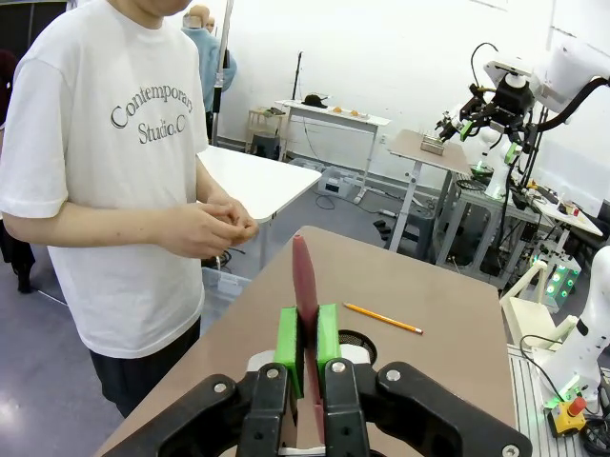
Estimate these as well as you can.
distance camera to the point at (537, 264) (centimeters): 121.0
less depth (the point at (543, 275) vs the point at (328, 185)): point at (543, 275)
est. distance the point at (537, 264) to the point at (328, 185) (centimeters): 269.6
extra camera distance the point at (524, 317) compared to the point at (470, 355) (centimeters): 48.5
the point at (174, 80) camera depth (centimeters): 51.3
